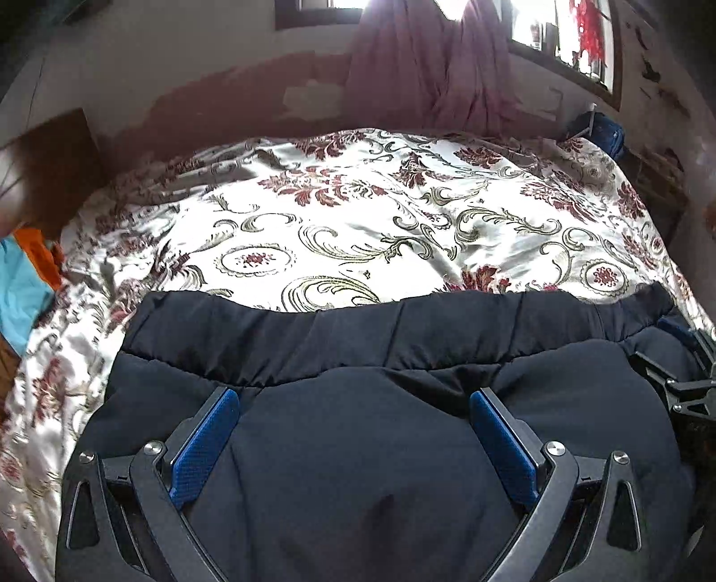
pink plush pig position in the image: Can't see any pink plush pig.
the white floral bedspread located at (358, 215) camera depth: 346 mm.
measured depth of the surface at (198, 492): 63 mm.
